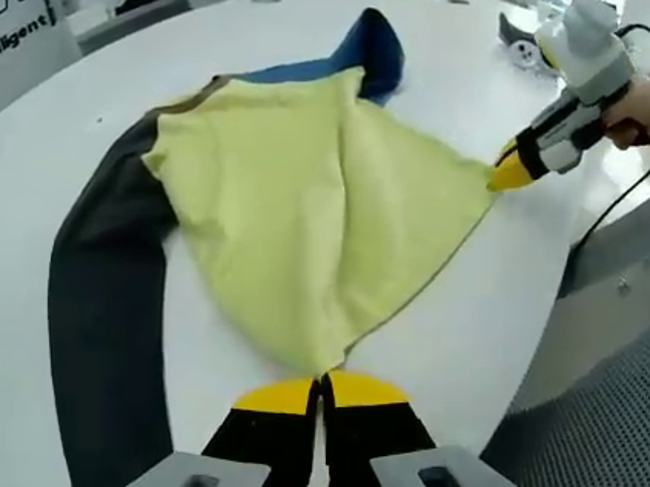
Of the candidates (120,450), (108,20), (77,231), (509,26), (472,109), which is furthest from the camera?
(108,20)

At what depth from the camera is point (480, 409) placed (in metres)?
0.173

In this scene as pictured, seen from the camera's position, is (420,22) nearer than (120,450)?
No

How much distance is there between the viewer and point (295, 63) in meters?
0.457

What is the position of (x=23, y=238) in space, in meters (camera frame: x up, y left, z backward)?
(0.000, 0.338, -0.250)

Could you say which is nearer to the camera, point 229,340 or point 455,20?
point 229,340

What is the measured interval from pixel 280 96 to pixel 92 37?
1.880 meters

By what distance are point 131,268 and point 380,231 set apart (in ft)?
0.667

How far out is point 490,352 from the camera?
0.195 m

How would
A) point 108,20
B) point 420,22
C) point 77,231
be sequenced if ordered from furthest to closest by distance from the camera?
point 108,20 > point 420,22 > point 77,231

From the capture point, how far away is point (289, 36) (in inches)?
22.08

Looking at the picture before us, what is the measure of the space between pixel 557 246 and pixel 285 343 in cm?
25.1

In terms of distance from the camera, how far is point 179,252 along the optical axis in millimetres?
245

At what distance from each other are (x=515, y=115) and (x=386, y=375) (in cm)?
39.7

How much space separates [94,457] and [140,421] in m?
0.050

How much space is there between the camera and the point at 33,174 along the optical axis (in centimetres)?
32.1

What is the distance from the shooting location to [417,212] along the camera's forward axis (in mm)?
266

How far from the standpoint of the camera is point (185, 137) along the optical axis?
0.334m

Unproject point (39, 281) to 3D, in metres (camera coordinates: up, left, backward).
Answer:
(-0.041, 0.270, -0.220)

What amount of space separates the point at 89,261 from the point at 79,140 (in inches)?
10.25

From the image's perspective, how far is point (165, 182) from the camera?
0.272 metres

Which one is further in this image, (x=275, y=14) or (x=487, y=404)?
(x=275, y=14)

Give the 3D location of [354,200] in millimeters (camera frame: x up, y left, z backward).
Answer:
(36, -25, -274)
